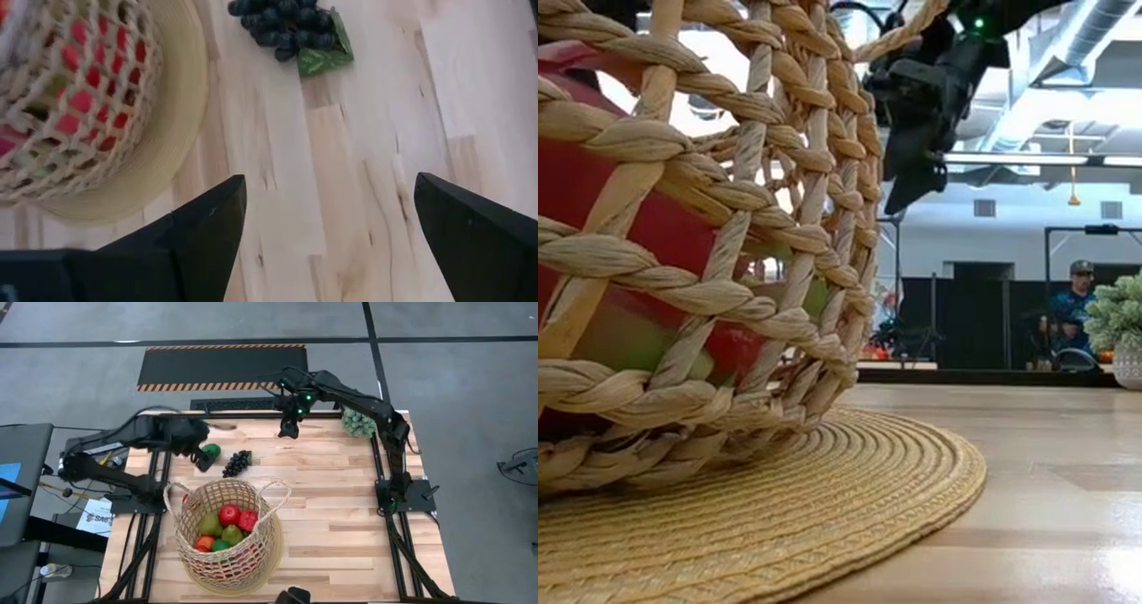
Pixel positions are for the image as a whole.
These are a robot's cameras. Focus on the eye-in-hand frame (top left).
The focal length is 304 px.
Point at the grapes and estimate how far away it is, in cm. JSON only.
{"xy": [283, 18], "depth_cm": 29.6}
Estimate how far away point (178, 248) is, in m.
0.062
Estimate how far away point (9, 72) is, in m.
0.193
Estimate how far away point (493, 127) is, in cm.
27.4
